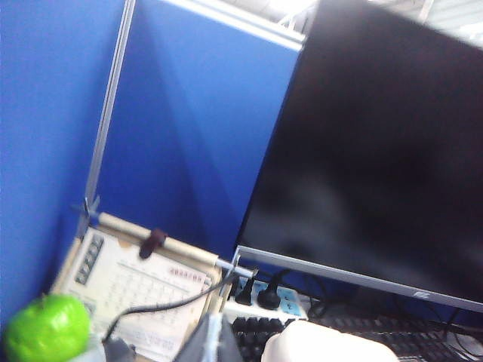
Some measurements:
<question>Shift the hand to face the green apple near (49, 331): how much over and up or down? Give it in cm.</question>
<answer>Left by 18.9 centimeters / down by 21.6 centimeters.</answer>
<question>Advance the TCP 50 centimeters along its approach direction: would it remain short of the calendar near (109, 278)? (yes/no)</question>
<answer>No.</answer>
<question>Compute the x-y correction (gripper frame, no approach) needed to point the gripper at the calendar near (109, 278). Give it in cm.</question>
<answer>Left by 16.2 centimeters / down by 22.8 centimeters.</answer>
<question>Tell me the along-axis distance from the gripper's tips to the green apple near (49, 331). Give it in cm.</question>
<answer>16.0 centimeters.</answer>
